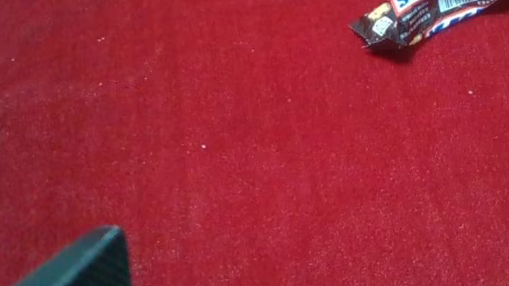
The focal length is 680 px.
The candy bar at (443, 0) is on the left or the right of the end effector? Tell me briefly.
From what I can see, right.
